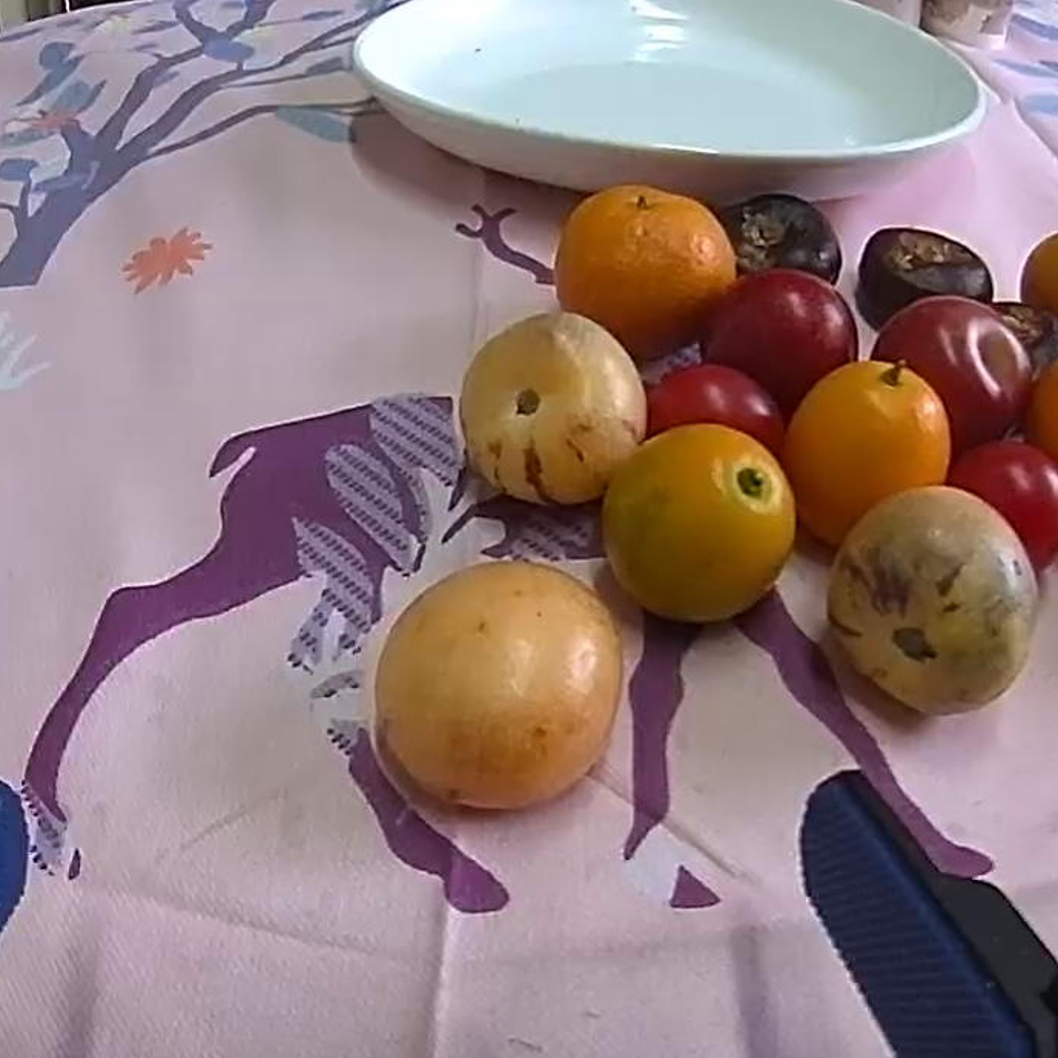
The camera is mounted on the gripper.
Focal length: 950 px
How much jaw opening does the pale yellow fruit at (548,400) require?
0.040 m
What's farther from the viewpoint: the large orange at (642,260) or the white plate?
The white plate
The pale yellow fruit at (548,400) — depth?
0.192 m
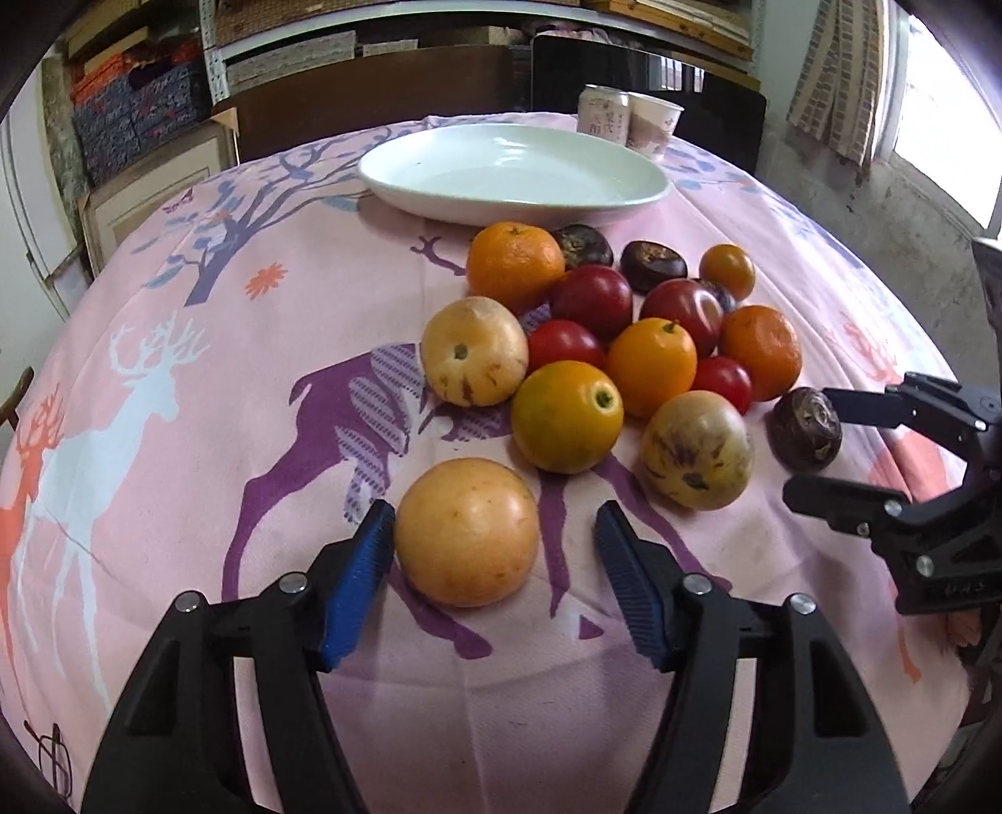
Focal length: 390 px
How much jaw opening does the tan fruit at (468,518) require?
0.040 m
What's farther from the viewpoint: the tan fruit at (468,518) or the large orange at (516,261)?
The large orange
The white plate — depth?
0.303 m
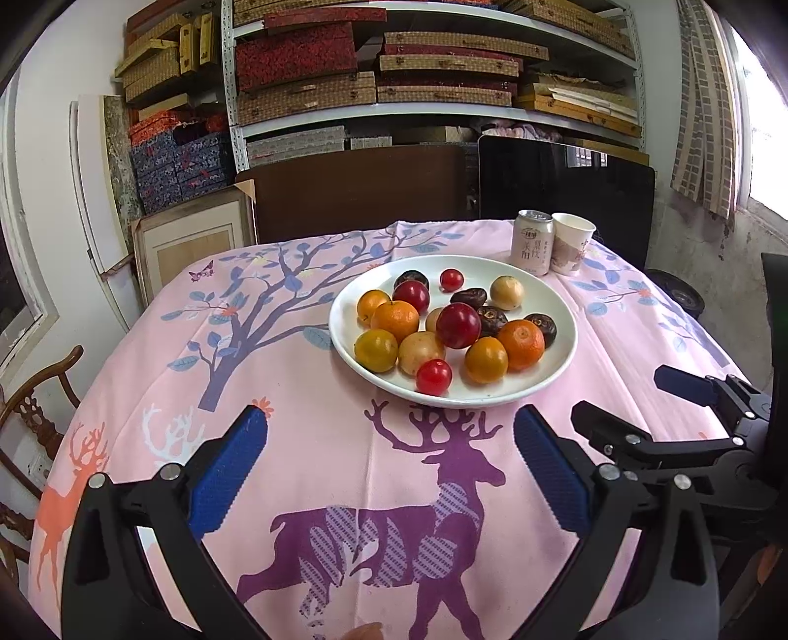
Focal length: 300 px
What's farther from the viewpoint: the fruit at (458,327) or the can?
The can
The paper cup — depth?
0.364 m
